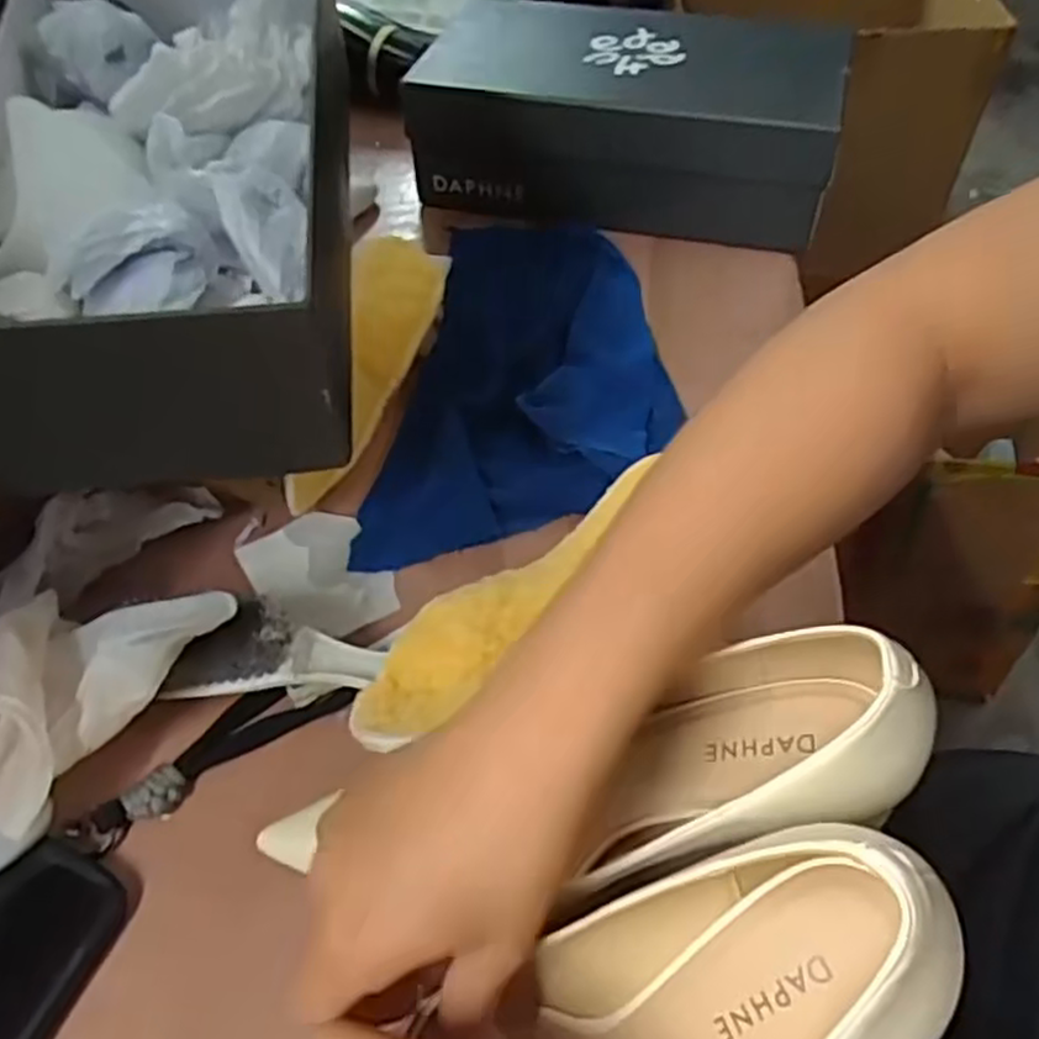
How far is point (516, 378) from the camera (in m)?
0.517
